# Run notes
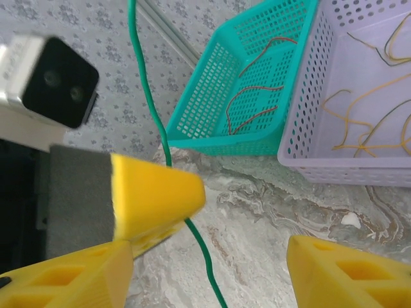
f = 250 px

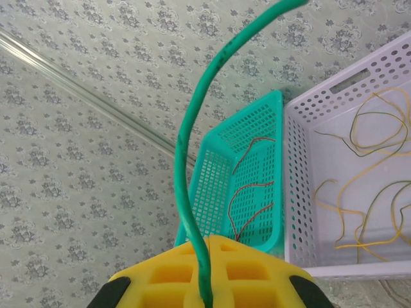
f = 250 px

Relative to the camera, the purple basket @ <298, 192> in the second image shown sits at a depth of 42 cm.
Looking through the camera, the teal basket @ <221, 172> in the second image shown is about 67 cm away.
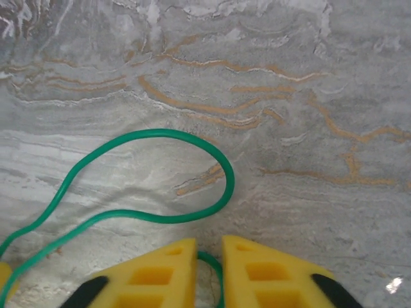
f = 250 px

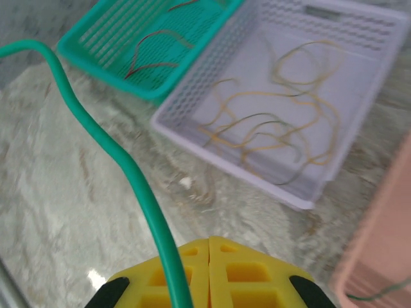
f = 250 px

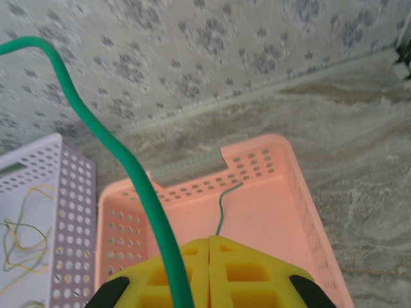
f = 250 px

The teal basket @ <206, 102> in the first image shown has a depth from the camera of 56 cm.
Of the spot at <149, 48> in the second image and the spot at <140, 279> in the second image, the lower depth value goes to the spot at <140, 279> in the second image.
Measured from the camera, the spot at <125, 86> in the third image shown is 11 cm away.
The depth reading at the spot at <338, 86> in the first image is 41 cm.
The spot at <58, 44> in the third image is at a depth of 12 cm.
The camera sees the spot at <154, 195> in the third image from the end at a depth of 10 cm.
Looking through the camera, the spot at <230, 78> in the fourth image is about 48 cm away.
